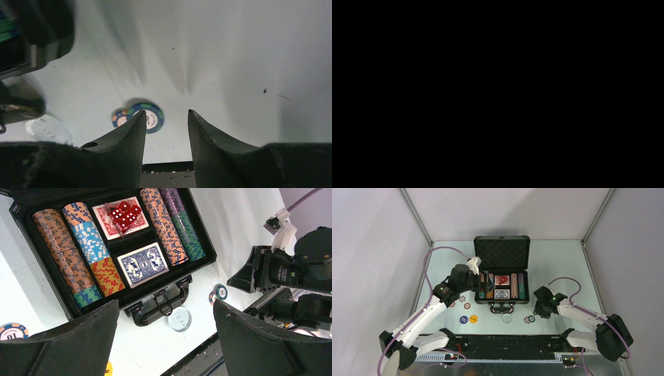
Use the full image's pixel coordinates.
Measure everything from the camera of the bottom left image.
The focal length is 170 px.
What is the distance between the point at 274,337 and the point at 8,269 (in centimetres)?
36.5

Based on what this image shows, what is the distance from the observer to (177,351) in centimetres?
38.5

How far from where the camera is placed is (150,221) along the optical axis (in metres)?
0.354

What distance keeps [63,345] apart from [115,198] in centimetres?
31.7

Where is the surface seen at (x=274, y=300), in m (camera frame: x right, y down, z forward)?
(0.333, 0.057, 0.520)

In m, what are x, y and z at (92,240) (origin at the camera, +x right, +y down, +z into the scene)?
(-0.126, -0.071, 0.282)

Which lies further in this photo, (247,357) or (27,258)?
(27,258)

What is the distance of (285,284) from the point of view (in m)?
0.323

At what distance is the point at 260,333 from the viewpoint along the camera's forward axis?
0.245 ft

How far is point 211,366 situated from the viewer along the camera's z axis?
1.369ft

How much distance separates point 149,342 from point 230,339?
276mm

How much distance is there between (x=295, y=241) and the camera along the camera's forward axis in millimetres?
612

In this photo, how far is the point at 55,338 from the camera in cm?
6.7

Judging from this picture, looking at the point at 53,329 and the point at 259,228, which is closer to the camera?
the point at 53,329

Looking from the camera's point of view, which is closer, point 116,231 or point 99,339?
point 99,339

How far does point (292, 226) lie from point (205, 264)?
17.9cm

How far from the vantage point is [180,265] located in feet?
1.207
